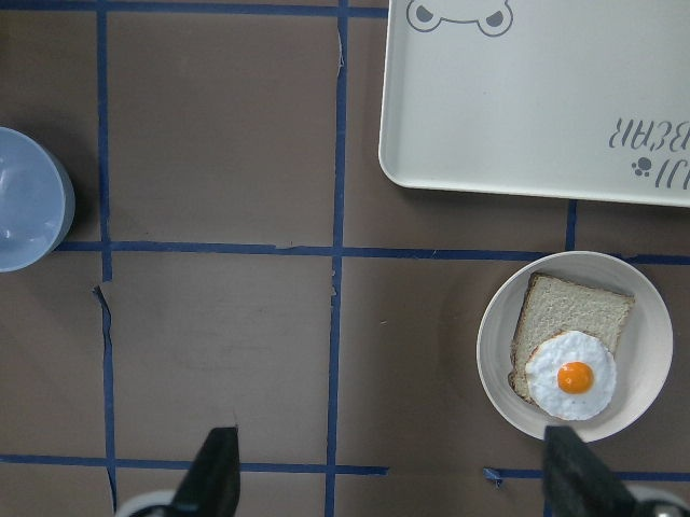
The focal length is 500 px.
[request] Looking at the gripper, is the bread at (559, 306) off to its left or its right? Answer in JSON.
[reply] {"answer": "right"}
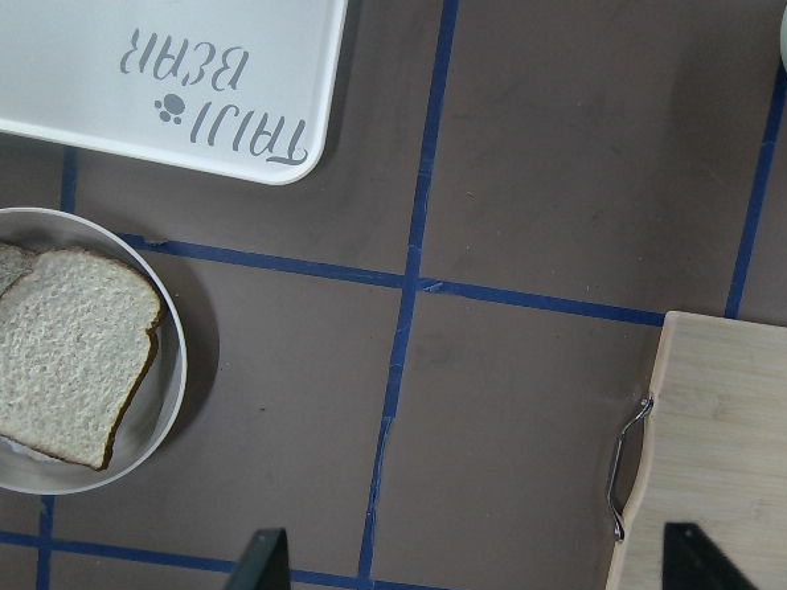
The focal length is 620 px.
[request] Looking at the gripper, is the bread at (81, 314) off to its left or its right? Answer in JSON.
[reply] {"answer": "left"}
